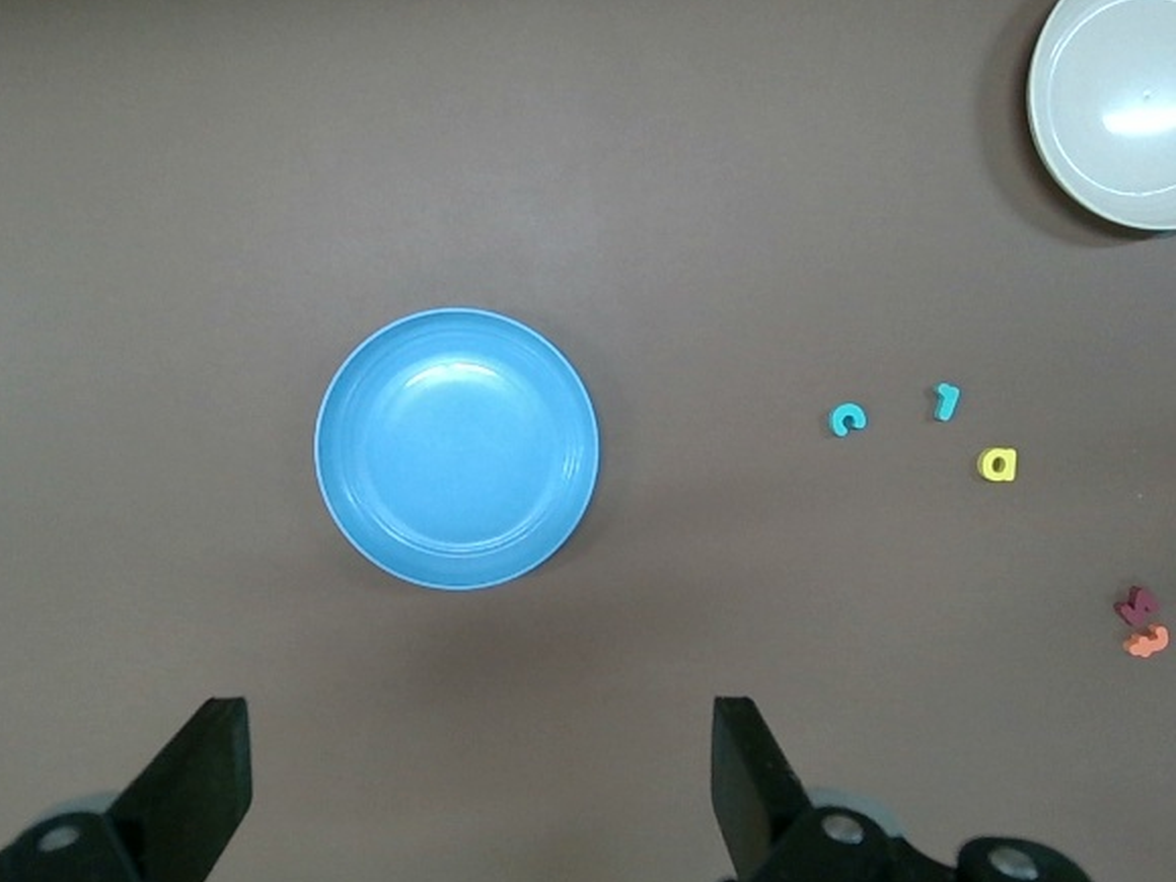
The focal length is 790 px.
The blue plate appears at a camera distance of 56.8 cm.
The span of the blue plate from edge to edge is 19.8 cm.
